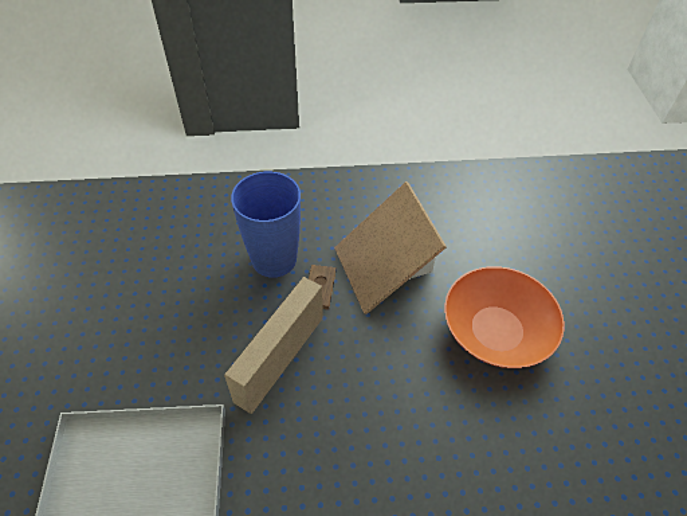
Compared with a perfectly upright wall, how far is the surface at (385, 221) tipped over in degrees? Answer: 45
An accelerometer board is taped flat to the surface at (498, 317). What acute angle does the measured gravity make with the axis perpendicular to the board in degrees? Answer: 0
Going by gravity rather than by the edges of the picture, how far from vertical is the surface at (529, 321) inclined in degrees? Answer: 58
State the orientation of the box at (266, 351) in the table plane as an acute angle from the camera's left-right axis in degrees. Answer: 59
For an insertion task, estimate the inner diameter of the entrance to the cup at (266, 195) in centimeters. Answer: 8
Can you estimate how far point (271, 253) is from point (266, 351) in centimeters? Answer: 15
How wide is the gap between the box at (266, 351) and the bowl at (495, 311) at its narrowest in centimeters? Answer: 15
